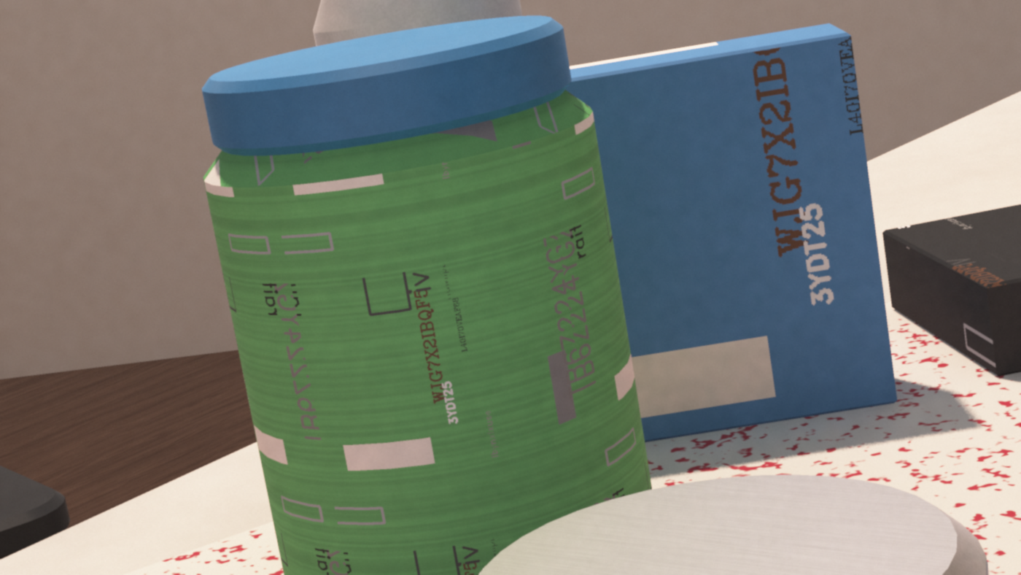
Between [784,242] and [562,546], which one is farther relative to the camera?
[784,242]

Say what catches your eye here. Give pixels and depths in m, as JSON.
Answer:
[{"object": "box", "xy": [742, 230], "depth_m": 0.469}]

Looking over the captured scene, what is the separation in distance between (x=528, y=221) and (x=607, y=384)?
0.041 m

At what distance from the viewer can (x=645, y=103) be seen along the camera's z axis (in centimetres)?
46.2

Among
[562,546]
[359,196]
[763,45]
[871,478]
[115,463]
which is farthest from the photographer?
[115,463]

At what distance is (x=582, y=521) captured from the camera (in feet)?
1.079

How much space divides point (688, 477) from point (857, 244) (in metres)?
0.073

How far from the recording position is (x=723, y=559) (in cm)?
30.1

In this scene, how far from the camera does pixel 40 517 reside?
1.378 metres

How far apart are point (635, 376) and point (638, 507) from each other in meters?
0.147

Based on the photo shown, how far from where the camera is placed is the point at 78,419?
350.4cm

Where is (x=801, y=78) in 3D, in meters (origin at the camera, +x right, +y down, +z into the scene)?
(0.070, -0.051, 0.461)

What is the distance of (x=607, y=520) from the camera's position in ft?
1.074

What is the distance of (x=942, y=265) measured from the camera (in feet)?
1.680

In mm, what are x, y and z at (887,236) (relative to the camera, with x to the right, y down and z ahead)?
(110, -15, 558)

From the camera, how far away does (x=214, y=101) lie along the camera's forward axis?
1.239ft

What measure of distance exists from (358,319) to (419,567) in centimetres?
5.1

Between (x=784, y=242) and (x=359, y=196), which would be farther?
(x=784, y=242)
